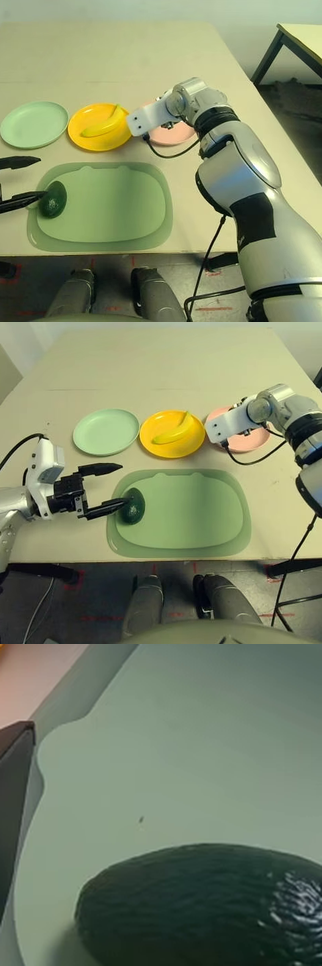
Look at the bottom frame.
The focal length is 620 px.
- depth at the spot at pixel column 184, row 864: 7.2 inches
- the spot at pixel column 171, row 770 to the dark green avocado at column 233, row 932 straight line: 4.6 inches
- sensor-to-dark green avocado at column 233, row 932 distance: 6.6 inches
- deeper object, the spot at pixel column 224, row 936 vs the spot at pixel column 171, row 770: the spot at pixel column 171, row 770
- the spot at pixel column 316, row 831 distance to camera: 10.0 inches
